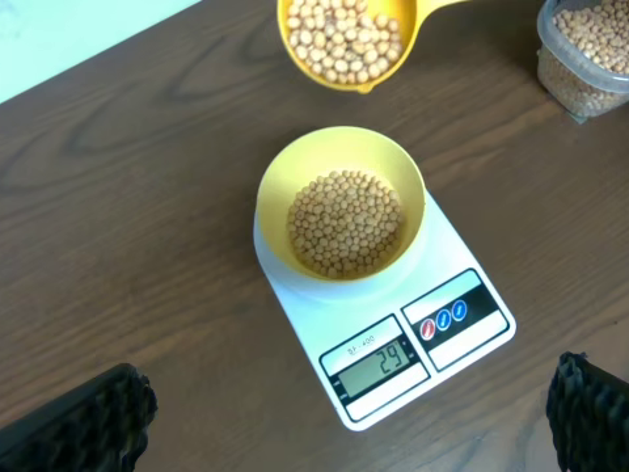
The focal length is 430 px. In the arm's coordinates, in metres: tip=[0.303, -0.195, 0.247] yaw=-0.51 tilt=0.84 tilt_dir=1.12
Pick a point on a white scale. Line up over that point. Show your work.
White scale: at (392, 338)
Going straight down, the gripper lands at: (368, 402)
Offset right in the image: about 0.019 m
Offset up in the image: about 0.046 m
Image right, in the arm's axes = (cos(yaw), sin(yaw)) = (cos(-0.51), sin(-0.51)) = (0.873, -0.488)
Image up, in the arm's axes = (-sin(yaw), cos(yaw)) = (0.488, 0.873)
Move = offset right * image right + offset up * image up = 0.019 * (0.873, -0.488) + 0.046 * (0.488, 0.873) = (0.039, 0.031) m
New position = tip + move = (0.303, -0.195) + (0.039, 0.031) = (0.342, -0.164) m
Length of the move = sqrt(0.039^2 + 0.031^2) = 0.050 m
Lined up to begin with (within 0.02 m)? 0.050 >= 0.02, so no
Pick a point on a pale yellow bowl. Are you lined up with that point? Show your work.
Pale yellow bowl: at (342, 148)
Going straight down, the gripper lands at: (368, 402)
Offset right in the image: about -0.018 m
Offset up in the image: about 0.184 m
Image right, in the arm's axes = (cos(yaw), sin(yaw)) = (cos(-0.51), sin(-0.51)) = (0.873, -0.488)
Image up, in the arm's axes = (-sin(yaw), cos(yaw)) = (0.488, 0.873)
Move = offset right * image right + offset up * image up = -0.018 * (0.873, -0.488) + 0.184 * (0.488, 0.873) = (0.074, 0.169) m
New position = tip + move = (0.303, -0.195) + (0.074, 0.169) = (0.377, -0.026) m
Length of the move = sqrt(0.074^2 + 0.169^2) = 0.184 m
Lined up (within 0.02 m)? 0.184 >= 0.02, so no
